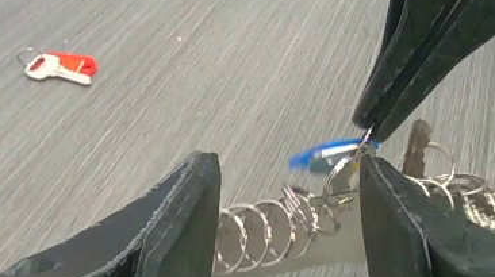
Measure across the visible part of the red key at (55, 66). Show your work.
Real size ≈ 5.2 cm
Edge pixels: (28, 64), (95, 71)
Size in the image = √((95 − 28)² + (71 − 64)²) = 67 px
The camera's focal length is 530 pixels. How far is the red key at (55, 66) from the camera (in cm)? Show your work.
Distance from the camera = focal length × real size / size in the image = 530 × 5.2 / 67 = 41.1 cm
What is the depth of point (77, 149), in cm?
35.1
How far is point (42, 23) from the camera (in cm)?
44.4
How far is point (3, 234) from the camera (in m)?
0.30
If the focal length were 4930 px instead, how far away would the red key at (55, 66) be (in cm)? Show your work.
Distance from the camera = focal length × real size / size in the image = 4930 × 5.2 / 67 = 382.6 cm
